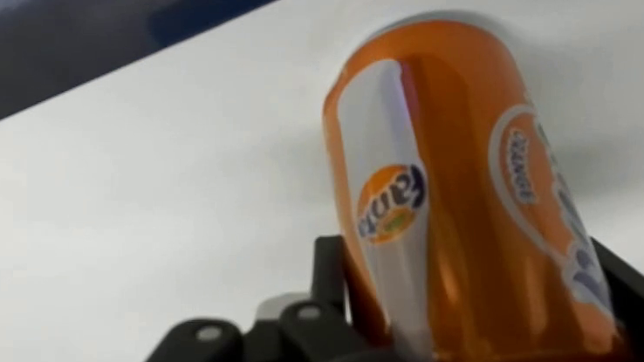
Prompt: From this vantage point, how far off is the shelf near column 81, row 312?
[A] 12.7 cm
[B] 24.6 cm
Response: [B]

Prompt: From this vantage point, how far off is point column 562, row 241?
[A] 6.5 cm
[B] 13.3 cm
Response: [B]

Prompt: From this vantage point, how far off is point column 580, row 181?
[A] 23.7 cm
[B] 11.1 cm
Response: [A]

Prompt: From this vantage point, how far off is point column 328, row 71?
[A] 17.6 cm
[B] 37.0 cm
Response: [A]

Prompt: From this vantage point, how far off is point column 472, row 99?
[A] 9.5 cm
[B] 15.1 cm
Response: [B]

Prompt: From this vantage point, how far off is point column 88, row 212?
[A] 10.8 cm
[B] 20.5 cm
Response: [B]

